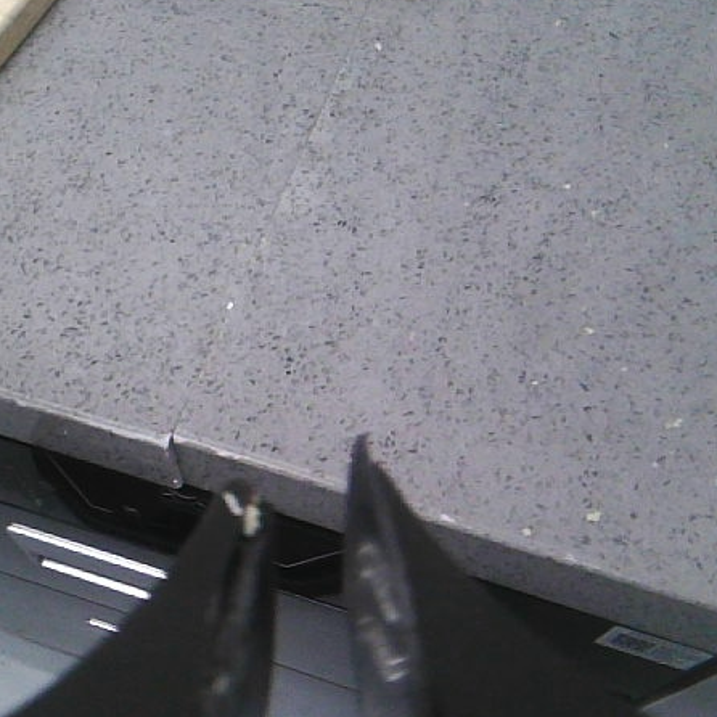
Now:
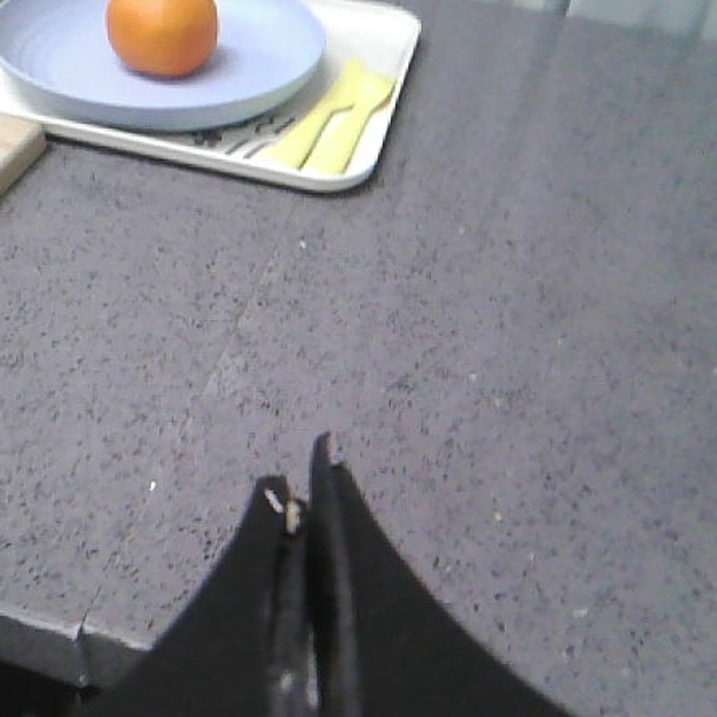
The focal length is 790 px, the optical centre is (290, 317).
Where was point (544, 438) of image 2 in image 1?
[642, 249]
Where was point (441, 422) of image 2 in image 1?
[530, 235]
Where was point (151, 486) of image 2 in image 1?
[229, 305]
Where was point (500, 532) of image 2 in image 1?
[592, 346]
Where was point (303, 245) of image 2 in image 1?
[378, 46]
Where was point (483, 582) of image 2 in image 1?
[571, 396]
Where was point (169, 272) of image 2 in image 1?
[235, 83]
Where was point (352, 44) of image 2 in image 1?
out of view
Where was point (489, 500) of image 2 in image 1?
[581, 314]
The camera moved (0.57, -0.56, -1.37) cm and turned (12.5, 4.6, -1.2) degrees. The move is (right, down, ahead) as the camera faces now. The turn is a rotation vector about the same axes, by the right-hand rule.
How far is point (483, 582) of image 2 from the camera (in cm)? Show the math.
Same point in image 1: (571, 396)
Lens distortion: small
With the camera's turn undone = (571, 396) rotated by (-12.5, -4.6, 1.2) degrees = (509, 578)
Parallax in x = 509 - 483 = 26 px
Pixels from centre = 509 - 290 = 219 px
Depth = (focal length * move right - pixels from centre * move ahead) / parallax = (790 * 0.57 - 219 * (-1.37)) / 26 = (450.3 - (-300.03)) / 26 = 750.33 / 26 = 28.9 cm
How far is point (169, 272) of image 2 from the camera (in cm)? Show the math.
Same point in image 1: (235, 83)
Lens distortion: small
With the camera's turn undone = (235, 83) rotated by (-12.5, -4.6, 1.2) degrees = (177, 259)
Parallax in y = 259 - 272 = -13 px
Pixels from centre = 259 - 317 = -58 px
Depth = (focal length * move down - pixels from centre * move ahead) / parallax = (790 * (-0.56) - (-58) * (-1.37)) / (-13) = (-442.4 - 79.46) / (-13) = -521.86 / (-13) = 40.1 cm
